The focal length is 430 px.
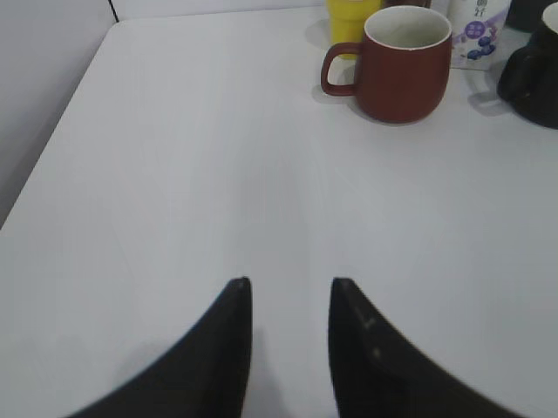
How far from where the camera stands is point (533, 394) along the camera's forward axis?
256 mm

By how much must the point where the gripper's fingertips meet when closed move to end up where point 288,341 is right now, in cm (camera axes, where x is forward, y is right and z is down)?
(16.9, 0.3, 6.3)

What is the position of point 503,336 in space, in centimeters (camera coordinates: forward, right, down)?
(28.0, 14.5, 9.2)

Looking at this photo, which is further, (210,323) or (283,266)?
(283,266)

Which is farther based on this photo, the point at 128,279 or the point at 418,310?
the point at 128,279

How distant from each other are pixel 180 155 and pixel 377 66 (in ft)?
0.668

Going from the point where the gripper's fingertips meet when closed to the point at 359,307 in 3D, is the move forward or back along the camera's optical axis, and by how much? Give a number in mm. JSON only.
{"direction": "back", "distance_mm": 21}

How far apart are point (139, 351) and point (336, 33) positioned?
0.390 metres

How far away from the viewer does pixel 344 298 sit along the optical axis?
103mm

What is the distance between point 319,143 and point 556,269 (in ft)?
0.717

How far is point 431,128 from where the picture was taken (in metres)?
0.418

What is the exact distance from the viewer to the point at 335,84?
482 millimetres

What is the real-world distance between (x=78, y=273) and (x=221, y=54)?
1.064ft

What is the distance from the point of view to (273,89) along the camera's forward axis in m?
0.484

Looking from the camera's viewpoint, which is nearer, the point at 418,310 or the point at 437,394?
the point at 437,394

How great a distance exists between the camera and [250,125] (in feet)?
1.455

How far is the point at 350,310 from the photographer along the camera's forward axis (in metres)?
0.097

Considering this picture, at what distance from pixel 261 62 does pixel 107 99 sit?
0.605ft

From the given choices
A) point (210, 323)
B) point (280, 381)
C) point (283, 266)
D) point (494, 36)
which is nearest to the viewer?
point (210, 323)

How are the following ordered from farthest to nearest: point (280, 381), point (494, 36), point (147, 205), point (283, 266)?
point (494, 36) → point (147, 205) → point (283, 266) → point (280, 381)

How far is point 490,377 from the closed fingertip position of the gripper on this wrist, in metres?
0.206

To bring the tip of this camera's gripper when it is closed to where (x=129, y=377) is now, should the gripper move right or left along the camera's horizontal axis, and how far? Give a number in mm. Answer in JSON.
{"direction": "left", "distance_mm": 100}

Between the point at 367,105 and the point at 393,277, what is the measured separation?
0.184 meters

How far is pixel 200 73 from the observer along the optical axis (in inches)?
20.31

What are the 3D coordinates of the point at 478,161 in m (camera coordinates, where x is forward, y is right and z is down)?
(0.385, 0.177, -0.029)

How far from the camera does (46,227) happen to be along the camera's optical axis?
1.223ft

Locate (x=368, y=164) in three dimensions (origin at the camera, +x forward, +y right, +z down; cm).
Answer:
(39.3, 8.2, -2.8)
